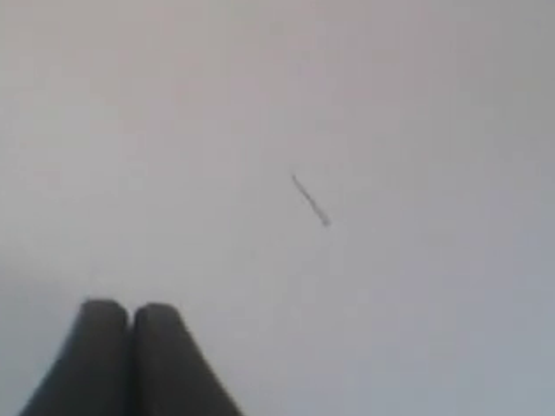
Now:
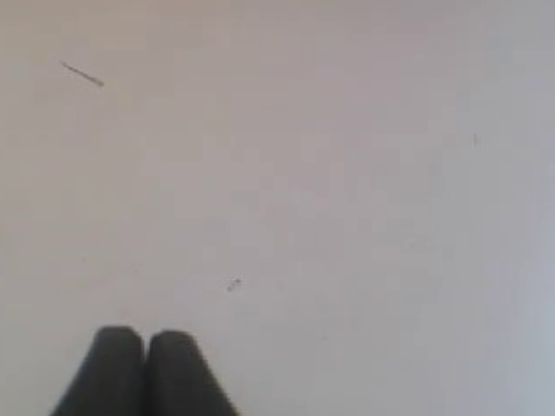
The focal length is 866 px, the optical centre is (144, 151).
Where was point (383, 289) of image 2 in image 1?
out of view
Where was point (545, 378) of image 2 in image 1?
out of view
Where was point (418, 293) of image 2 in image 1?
out of view
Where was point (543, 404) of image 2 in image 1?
out of view
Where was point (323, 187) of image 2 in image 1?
out of view
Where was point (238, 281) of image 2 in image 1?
out of view
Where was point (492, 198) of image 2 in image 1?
out of view
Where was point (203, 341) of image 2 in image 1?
out of view
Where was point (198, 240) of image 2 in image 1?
out of view
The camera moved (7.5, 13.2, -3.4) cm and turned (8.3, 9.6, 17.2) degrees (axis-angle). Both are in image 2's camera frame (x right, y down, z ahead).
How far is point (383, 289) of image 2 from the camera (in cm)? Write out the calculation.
Same point in image 1: out of view, so can't triangulate
Estimated depth ≈ 33.2 cm
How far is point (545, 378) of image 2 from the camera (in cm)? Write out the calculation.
Same point in image 1: out of view, so can't triangulate
Estimated depth ≈ 29.5 cm
